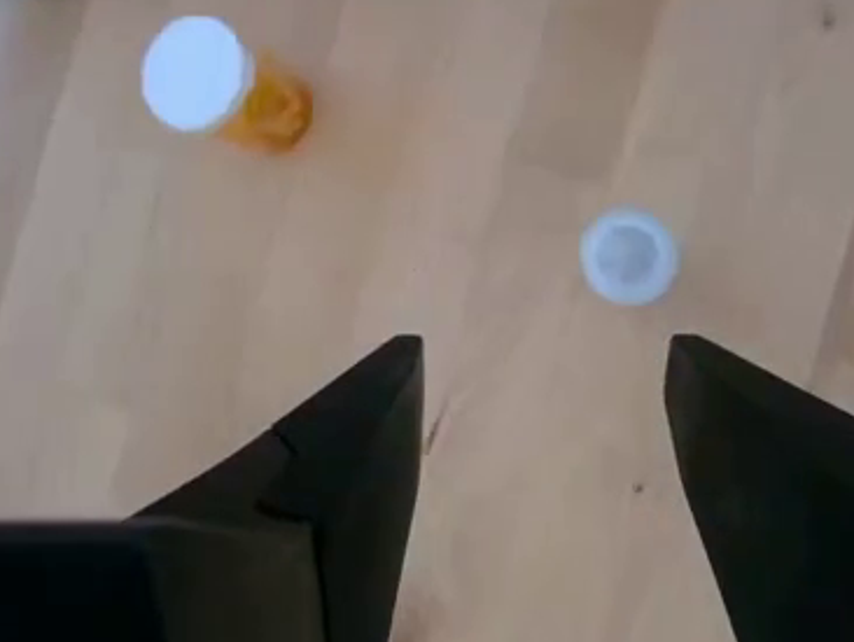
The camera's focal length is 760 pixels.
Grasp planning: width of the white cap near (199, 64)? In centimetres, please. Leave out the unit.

4.5

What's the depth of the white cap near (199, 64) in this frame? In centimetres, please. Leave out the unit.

29.2

